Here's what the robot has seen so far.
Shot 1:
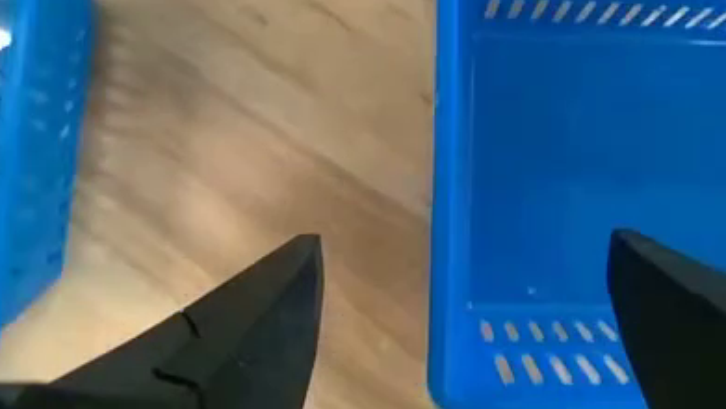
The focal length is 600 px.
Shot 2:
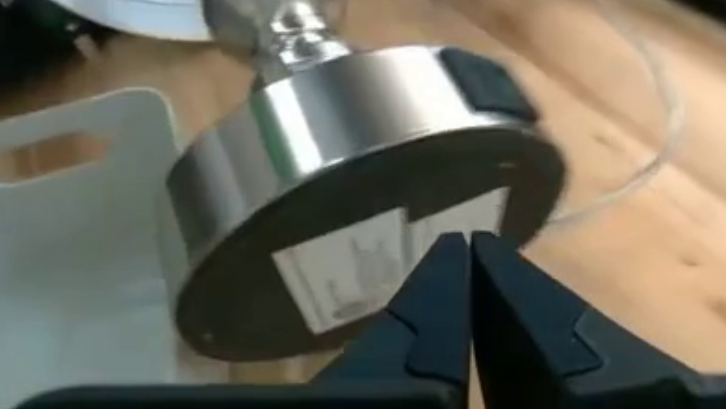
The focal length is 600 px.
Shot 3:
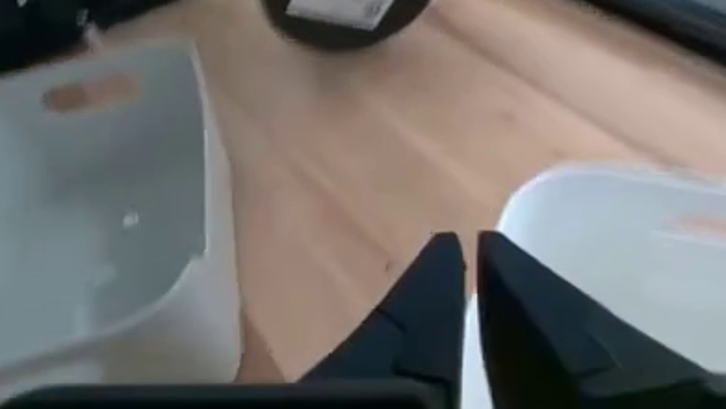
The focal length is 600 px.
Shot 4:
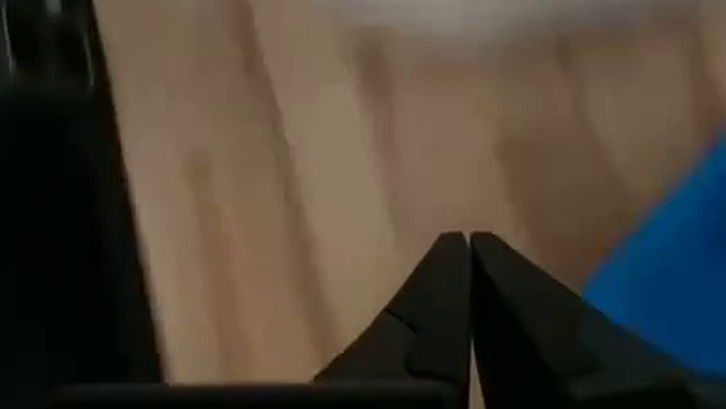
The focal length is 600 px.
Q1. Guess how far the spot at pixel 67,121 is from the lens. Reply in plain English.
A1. The z-distance from the camera to the spot at pixel 67,121 is 34.2 cm.

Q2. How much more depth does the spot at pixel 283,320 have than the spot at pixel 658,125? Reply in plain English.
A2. Taking the spot at pixel 658,125 as the reference, the spot at pixel 283,320 is farther away by 6.5 cm.

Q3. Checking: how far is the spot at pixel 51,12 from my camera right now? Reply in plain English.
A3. The spot at pixel 51,12 sits 33.8 cm from the camera.

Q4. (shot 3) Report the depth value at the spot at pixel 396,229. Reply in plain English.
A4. The spot at pixel 396,229 has a depth from the camera of 32.4 cm.

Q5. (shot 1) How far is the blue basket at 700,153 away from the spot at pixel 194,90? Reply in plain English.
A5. Taking depth into account, the blue basket at 700,153 and the spot at pixel 194,90 are 16.7 cm apart.

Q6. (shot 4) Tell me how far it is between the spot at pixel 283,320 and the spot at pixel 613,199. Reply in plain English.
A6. The distance of the spot at pixel 283,320 from the spot at pixel 613,199 is about 15.2 cm.

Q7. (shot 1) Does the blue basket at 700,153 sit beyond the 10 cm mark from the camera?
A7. Yes.

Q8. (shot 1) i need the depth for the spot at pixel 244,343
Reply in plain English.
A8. The distance between the lens and the spot at pixel 244,343 is 7.0 cm.

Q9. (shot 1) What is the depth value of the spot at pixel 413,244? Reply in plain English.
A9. The camera is separated from the spot at pixel 413,244 by 19.3 cm.

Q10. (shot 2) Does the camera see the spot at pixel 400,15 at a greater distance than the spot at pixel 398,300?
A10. Yes.

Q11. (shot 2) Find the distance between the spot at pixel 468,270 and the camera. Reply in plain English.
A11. The range from the camera to the spot at pixel 468,270 is 8.7 cm.

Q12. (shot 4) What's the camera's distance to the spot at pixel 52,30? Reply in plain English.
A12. The spot at pixel 52,30 has a depth from the camera of 32.4 cm.

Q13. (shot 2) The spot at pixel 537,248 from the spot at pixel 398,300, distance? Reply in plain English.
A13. The distance separating the spot at pixel 537,248 and the spot at pixel 398,300 is roughly 18.8 cm.

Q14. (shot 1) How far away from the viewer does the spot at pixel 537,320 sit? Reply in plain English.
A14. The spot at pixel 537,320 appears at a camera distance of 18.8 cm.

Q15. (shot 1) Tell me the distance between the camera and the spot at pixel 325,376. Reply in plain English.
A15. The camera depth at the spot at pixel 325,376 is 19.4 cm.

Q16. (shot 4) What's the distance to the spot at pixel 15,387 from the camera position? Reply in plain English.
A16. Looking through the camera, the spot at pixel 15,387 is about 35.0 cm away.

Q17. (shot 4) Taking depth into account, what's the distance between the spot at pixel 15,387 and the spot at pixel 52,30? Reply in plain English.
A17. The straight-line distance between the spot at pixel 15,387 and the spot at pixel 52,30 is 19.3 cm.

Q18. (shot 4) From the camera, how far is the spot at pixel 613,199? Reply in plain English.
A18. The camera sees the spot at pixel 613,199 at a depth of 22.0 cm.

